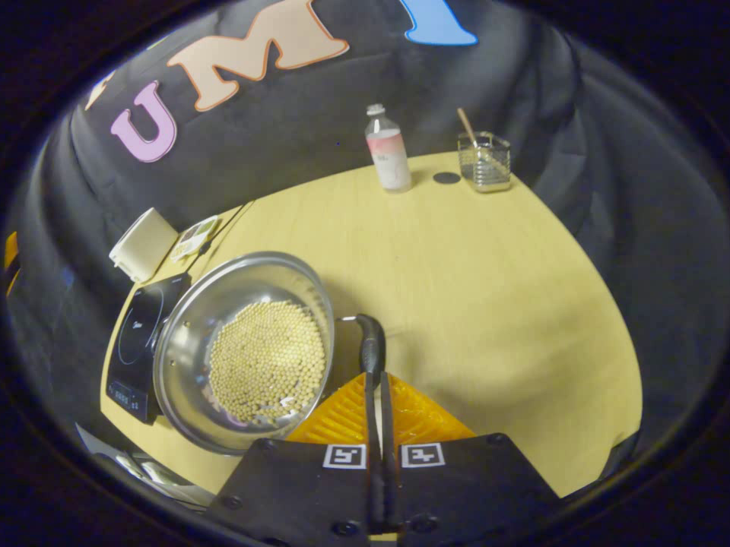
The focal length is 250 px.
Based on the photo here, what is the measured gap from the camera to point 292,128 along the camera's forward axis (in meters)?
0.450

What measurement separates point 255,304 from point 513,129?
686mm

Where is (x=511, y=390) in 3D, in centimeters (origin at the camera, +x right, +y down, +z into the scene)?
(13.7, 12.4, 17.4)

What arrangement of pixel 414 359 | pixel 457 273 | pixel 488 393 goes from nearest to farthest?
1. pixel 488 393
2. pixel 414 359
3. pixel 457 273

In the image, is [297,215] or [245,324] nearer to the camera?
[245,324]

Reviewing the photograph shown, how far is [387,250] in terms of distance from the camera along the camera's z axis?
1.129ft

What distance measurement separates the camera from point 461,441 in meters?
0.061

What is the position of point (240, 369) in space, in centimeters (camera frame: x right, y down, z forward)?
(-16.7, 14.4, 27.2)

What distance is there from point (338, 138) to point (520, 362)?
58.6 centimetres

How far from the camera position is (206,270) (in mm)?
471

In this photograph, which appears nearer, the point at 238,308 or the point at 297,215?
the point at 238,308

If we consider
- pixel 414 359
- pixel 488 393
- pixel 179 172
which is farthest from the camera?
pixel 179 172

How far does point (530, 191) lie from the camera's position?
1.110ft

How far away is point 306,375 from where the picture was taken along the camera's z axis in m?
0.241

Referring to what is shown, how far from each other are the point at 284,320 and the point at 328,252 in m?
0.141

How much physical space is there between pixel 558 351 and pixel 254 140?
0.715 meters

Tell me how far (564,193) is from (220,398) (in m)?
0.940

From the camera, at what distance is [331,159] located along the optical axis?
0.541 metres

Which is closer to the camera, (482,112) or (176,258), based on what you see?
(482,112)

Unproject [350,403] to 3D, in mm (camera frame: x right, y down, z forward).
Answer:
(-8, 73, 106)

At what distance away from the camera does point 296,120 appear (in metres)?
0.432

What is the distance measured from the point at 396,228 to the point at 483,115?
39.8 cm

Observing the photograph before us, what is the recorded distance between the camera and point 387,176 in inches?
16.21
